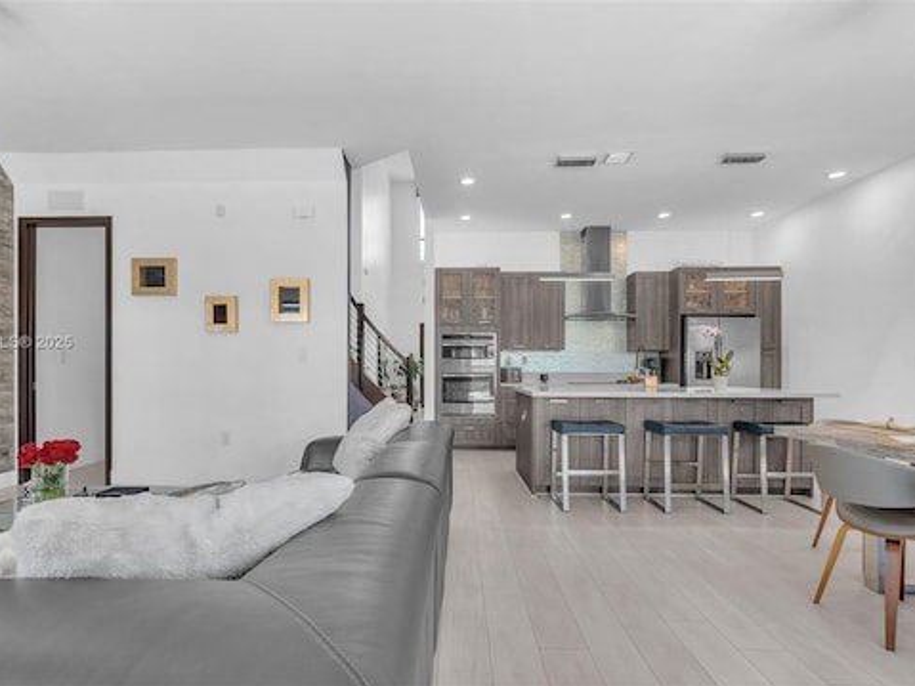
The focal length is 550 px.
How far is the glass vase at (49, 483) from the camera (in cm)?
243.6
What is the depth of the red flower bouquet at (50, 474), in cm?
243.4
